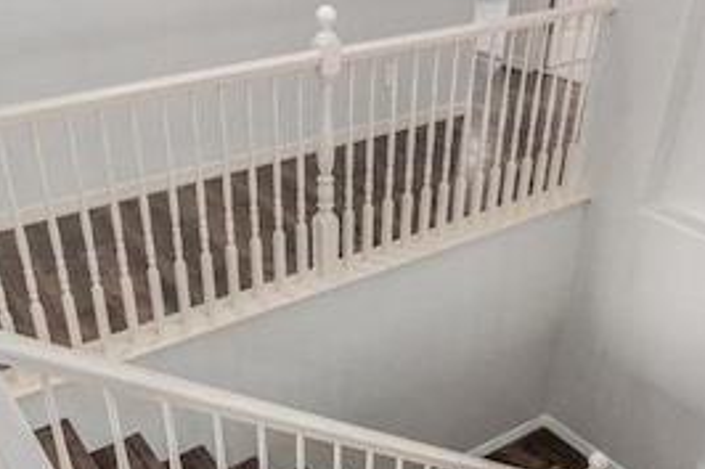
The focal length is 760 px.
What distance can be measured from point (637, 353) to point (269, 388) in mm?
2037

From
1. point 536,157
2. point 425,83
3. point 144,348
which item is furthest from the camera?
point 425,83

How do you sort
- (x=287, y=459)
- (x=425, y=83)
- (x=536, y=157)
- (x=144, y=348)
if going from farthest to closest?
(x=425, y=83), (x=536, y=157), (x=287, y=459), (x=144, y=348)

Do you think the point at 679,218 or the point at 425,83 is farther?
the point at 425,83

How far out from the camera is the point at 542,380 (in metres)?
4.60

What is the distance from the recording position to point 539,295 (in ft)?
13.8

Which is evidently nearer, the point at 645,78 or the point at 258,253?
the point at 258,253

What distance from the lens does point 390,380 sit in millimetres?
3704

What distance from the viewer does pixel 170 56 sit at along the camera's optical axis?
388 cm

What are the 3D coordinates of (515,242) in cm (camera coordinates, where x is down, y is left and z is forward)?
(6, -81, 388)

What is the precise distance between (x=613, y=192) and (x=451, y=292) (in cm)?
100

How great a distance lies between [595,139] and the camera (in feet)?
13.0

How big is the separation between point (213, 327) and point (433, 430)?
5.79 ft

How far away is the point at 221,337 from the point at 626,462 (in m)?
2.59

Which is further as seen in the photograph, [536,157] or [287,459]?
[536,157]

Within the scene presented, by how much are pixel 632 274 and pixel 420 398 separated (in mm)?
1265

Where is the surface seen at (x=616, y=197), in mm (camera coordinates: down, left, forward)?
(-165, -1326, 3941)

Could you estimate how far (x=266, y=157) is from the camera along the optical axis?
13.9 feet

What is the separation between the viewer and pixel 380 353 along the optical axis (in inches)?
140

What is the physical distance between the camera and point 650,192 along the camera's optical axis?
12.4 feet

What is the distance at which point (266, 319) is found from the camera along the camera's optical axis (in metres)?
3.02

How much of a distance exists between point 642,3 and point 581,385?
2102 mm

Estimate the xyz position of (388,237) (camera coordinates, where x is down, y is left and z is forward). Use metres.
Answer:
(0.03, -0.15, 3.33)
